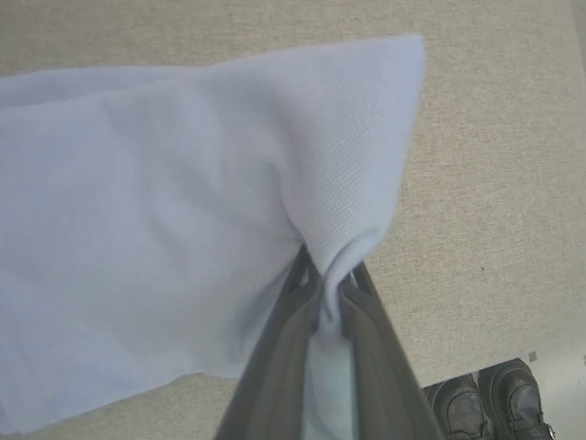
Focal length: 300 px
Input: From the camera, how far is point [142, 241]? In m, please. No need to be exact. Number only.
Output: 0.16
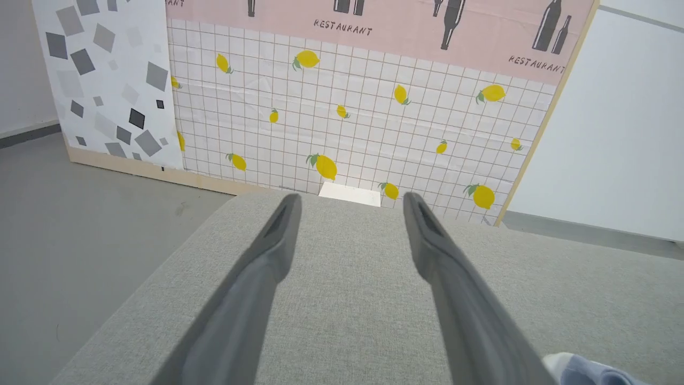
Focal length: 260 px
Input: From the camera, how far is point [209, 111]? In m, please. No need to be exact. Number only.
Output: 0.89
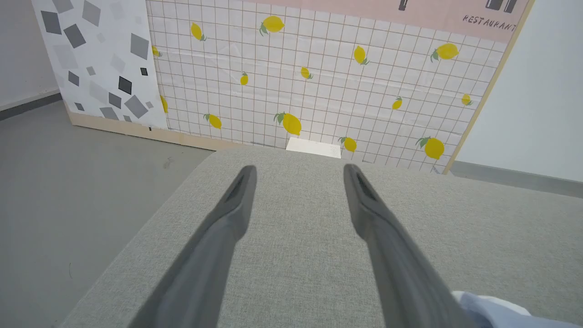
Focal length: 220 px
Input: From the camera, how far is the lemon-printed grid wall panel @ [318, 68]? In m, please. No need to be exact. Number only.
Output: 0.77
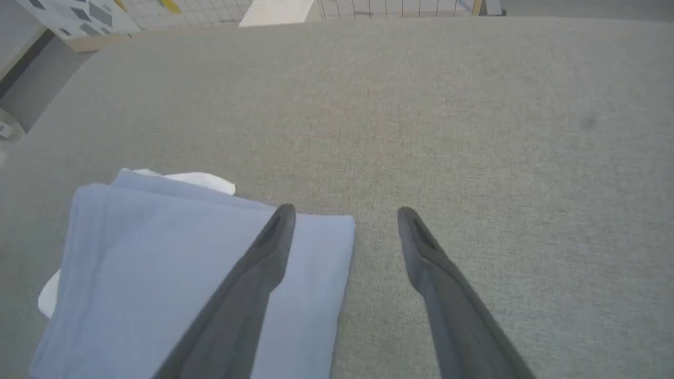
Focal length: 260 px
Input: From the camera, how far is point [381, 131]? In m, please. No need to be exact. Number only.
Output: 0.24
